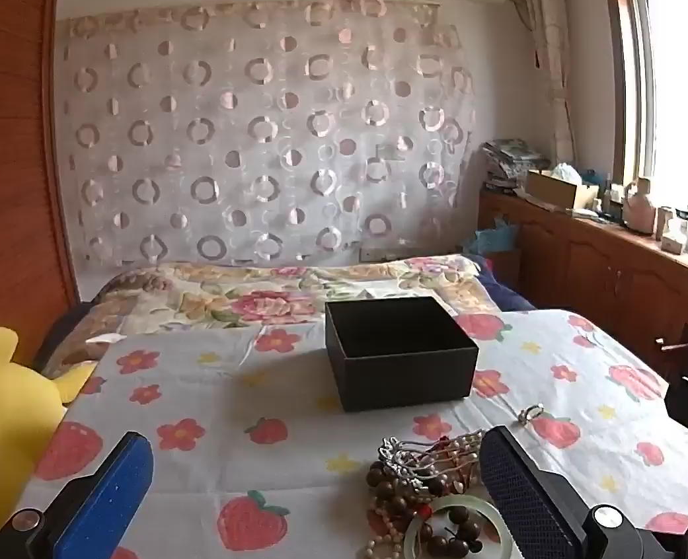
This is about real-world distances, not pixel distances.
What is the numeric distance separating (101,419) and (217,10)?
7.130 ft

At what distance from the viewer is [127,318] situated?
3.397 ft

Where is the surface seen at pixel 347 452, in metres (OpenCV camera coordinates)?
(0.004, 0.139, 0.307)

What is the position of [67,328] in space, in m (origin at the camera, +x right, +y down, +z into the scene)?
(-0.810, 0.126, 0.991)

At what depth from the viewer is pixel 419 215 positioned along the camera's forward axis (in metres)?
2.332

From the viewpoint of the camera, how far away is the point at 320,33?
1905 mm

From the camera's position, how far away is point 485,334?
507mm

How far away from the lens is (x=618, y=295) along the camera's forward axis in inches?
54.20

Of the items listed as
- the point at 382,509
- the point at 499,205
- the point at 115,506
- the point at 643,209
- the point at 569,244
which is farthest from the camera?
the point at 499,205

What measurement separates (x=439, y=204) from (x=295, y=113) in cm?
95.6

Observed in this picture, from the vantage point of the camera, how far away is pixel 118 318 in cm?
104.3

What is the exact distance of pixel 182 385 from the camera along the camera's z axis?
1.272 ft

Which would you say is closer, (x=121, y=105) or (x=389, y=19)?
(x=121, y=105)

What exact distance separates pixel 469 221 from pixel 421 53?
104.9 cm

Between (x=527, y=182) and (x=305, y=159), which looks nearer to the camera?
(x=527, y=182)

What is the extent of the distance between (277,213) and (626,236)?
1733 mm

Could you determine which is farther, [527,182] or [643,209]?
[527,182]

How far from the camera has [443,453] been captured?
0.958 feet

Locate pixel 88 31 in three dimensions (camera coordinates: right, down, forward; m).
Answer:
(-1.348, -1.417, 1.598)

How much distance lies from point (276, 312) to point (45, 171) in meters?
0.880

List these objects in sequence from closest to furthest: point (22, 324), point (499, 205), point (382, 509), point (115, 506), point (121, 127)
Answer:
point (115, 506), point (382, 509), point (22, 324), point (121, 127), point (499, 205)

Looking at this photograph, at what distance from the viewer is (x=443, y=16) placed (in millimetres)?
1985

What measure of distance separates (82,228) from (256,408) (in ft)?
7.048
